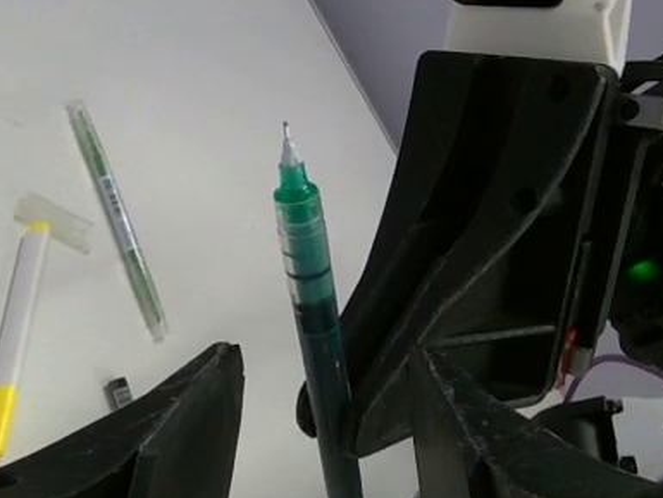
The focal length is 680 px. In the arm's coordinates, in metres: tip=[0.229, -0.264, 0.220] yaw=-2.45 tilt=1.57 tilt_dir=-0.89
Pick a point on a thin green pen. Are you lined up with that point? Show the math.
Thin green pen: at (81, 124)
Where the gripper would land if lowered vertically: (322, 353)
Gap right in the image: about -0.006 m
Gap up in the image: about 0.247 m
Image right, in the arm's axes = (cos(yaw), sin(yaw)) = (cos(-2.45), sin(-2.45)) = (-0.770, -0.638)
Image up, in the arm's axes = (-sin(yaw), cos(yaw)) = (0.638, -0.770)
Move = gap right * image right + gap up * image up = -0.006 * (-0.770, -0.638) + 0.247 * (0.638, -0.770) = (0.162, -0.186) m
New position = tip + move = (0.229, -0.264) + (0.162, -0.186) = (0.391, -0.450) m
Distance to move = sqrt(0.162^2 + (-0.186)^2) = 0.247 m
Lined up (within 0.02 m)? 0.247 >= 0.02, so no
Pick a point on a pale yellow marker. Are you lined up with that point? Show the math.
Pale yellow marker: at (47, 219)
Where the gripper would land if lowered vertically: (322, 353)
Gap right in the image: about -0.004 m
Gap up in the image: about 0.172 m
Image right, in the arm's axes = (cos(yaw), sin(yaw)) = (cos(-2.45), sin(-2.45)) = (-0.770, -0.638)
Image up, in the arm's axes = (-sin(yaw), cos(yaw)) = (0.638, -0.770)
Move = gap right * image right + gap up * image up = -0.004 * (-0.770, -0.638) + 0.172 * (0.638, -0.770) = (0.113, -0.130) m
New position = tip + move = (0.229, -0.264) + (0.113, -0.130) = (0.342, -0.394) m
Distance to move = sqrt(0.113^2 + (-0.130)^2) = 0.172 m
Lined up (within 0.02 m)? 0.172 >= 0.02, so no
